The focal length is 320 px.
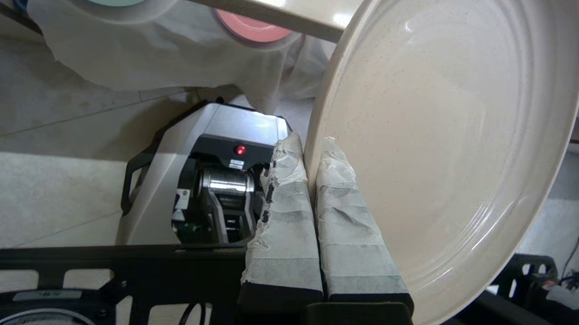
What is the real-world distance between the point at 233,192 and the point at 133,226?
11.51 inches

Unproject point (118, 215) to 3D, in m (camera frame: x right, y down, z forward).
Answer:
(-0.570, 0.175, 1.031)

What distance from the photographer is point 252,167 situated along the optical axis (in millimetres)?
1005

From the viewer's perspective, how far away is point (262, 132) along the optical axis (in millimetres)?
945

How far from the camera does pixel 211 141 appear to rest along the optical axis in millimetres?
889

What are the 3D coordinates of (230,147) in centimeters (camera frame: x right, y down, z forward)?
(-17.2, -4.6, 91.8)

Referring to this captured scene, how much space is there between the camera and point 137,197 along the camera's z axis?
0.854 m

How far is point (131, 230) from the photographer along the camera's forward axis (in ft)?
2.781

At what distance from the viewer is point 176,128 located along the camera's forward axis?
87.2cm

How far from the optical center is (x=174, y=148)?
2.789 feet

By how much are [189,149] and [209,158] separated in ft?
0.293

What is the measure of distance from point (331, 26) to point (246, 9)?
0.227 ft

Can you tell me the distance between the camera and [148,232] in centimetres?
86.8

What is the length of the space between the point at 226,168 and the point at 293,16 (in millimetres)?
769

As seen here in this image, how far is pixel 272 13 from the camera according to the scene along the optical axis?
24.5 centimetres

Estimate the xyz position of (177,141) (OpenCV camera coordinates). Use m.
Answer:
(-0.305, -0.059, 0.854)
